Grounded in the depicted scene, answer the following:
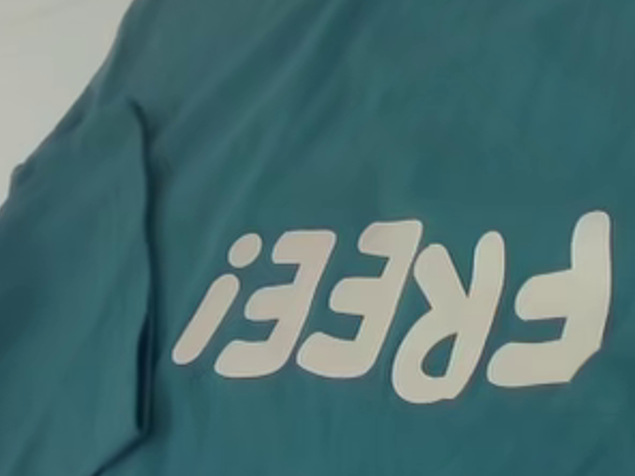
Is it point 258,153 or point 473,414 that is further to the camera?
point 258,153

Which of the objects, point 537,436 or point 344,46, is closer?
point 537,436

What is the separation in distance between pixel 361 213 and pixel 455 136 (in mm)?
40

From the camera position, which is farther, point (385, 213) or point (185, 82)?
point (185, 82)

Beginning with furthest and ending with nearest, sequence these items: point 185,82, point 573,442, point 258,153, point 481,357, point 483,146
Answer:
point 185,82 > point 258,153 > point 483,146 > point 481,357 > point 573,442

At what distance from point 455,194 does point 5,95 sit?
1.242ft

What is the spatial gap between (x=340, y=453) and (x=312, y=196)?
11.1 centimetres

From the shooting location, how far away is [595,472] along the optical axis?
29.5 centimetres

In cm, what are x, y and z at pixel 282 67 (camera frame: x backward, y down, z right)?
(-50.6, -6.6, -1.3)

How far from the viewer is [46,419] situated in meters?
0.475

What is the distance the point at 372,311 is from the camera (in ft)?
1.271

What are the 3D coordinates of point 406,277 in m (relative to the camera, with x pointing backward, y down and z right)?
(-0.385, 0.012, 0.026)

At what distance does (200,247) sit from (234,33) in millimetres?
117

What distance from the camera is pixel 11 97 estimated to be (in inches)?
27.43

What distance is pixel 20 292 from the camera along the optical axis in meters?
0.541

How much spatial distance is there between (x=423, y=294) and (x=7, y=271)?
24.1 cm

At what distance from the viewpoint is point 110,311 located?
488mm

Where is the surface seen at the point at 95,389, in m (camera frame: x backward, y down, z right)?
(-0.464, 0.053, -0.077)

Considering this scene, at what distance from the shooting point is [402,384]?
14.19 inches

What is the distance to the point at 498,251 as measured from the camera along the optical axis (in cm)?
36.1

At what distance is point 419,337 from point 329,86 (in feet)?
0.455

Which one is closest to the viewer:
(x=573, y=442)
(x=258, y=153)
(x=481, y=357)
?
(x=573, y=442)

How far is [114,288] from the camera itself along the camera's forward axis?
0.495 meters
